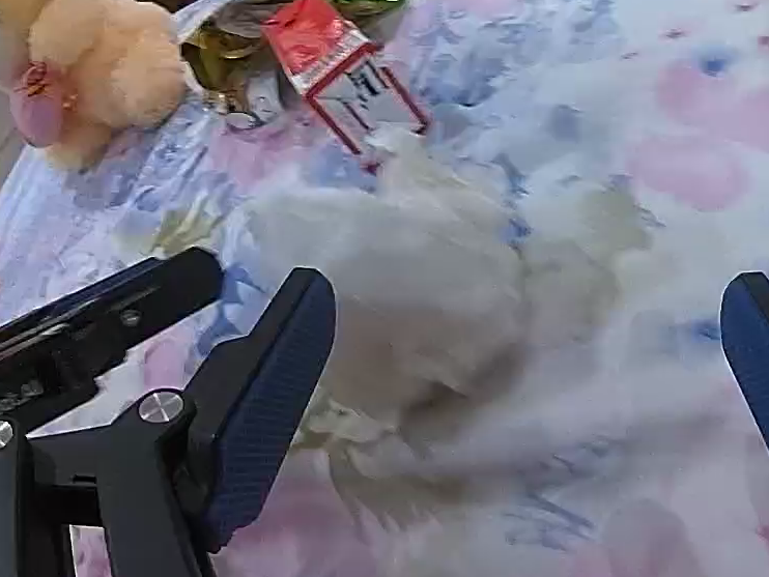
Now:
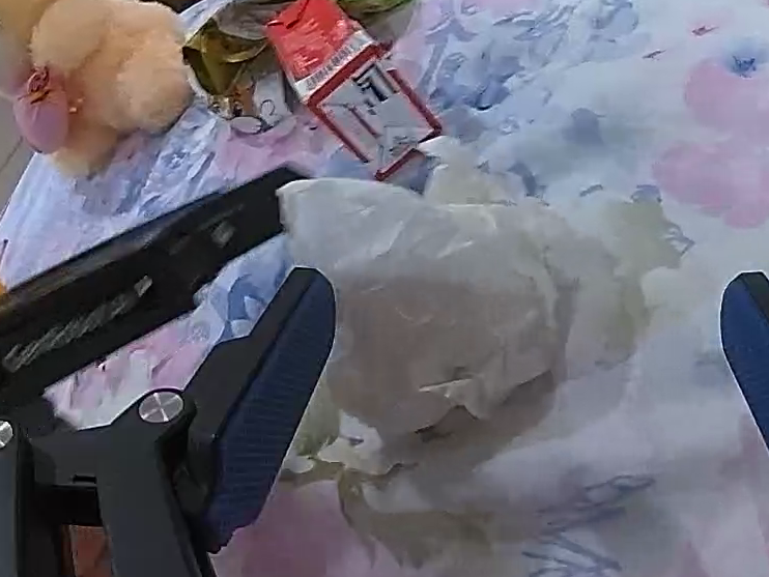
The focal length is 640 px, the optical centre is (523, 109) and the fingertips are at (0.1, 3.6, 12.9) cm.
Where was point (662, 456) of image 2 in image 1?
[632, 421]
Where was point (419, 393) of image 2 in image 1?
[402, 370]
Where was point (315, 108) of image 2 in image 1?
[311, 101]
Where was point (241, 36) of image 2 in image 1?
[239, 34]
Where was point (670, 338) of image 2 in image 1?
[640, 313]
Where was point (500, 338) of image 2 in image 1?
[479, 316]
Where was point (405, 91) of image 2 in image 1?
[396, 87]
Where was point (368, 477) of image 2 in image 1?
[355, 444]
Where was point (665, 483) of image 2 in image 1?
[635, 446]
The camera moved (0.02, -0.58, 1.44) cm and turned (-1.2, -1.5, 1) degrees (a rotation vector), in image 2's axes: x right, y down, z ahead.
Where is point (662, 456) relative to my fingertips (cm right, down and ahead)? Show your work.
Match in image 1: (632, 421)
Lens distortion: too large to triangulate
Depth by eye ~ 12.4 cm
Right of the camera ~ 3.1 cm
Down from the camera ~ 7.6 cm
From the fingertips = (right, down, depth) - fingertips = (3.1, 7.6, 12.4) - (0.1, 3.6, 12.9) = (3.0, 4.0, -0.5) cm
Would the fingertips close on that exact spot? no
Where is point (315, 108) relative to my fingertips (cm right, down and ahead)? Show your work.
Match in image 1: (311, 101)
Lens distortion: small
Corrected for the turn = (311, 101) rotated by (1.2, 1.5, -1) degrees = (329, 91)
Parallax in y = 91 - 108 = -17 px
Pixels from centre = 91 - 109 = -18 px
Depth = (focal length * move down - pixels from centre * move ahead) / parallax = (640 * (-0.58) - (-18) * 1.44) / (-17) = (-371.2 - (-25.92)) / (-17) = -345.28 / (-17) = 20.3 cm
Right of the camera ~ -6.8 cm
Down from the camera ~ -0.1 cm
From the fingertips = (right, down, depth) - fingertips = (-6.8, -0.1, 20.3) - (0.1, 3.6, 12.9) = (-6.9, -3.7, 7.4) cm
Would the fingertips close on that exact spot? no
